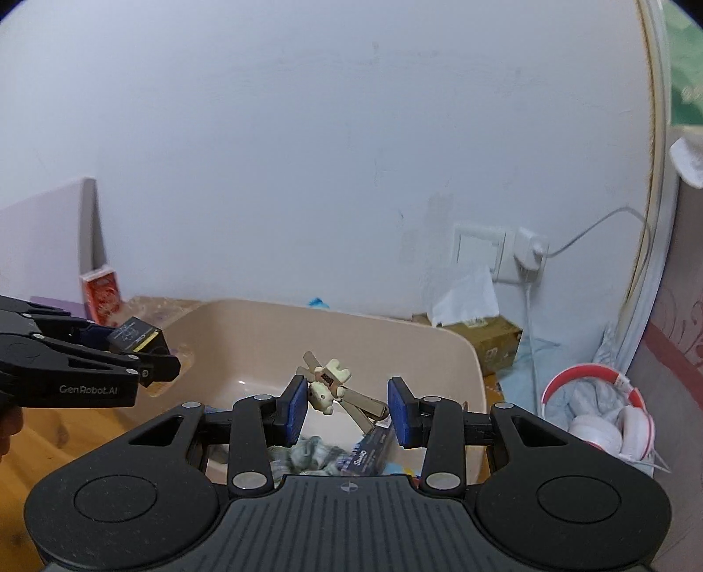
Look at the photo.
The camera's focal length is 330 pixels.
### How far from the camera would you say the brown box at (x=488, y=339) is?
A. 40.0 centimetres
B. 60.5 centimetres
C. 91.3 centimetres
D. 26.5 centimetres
A

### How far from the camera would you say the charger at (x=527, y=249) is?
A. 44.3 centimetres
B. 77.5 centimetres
A

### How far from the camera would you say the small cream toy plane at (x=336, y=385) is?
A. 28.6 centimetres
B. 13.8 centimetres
B

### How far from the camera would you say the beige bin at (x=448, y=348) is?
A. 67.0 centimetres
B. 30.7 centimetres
B

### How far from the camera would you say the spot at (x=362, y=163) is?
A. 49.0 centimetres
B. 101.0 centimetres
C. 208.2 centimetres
A

